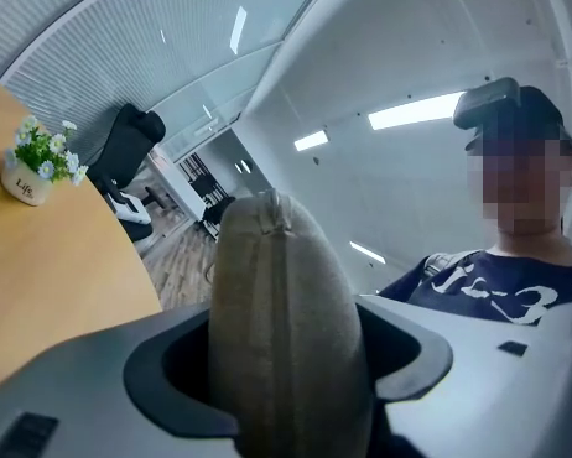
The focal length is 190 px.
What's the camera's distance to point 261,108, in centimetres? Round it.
approx. 406 cm

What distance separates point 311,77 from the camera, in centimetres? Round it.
approx. 255 cm

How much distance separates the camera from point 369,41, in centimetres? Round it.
approx. 148 cm

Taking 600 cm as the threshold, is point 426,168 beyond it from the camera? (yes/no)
no

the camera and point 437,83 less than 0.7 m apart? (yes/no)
no

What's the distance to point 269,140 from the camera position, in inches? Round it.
approx. 189 in

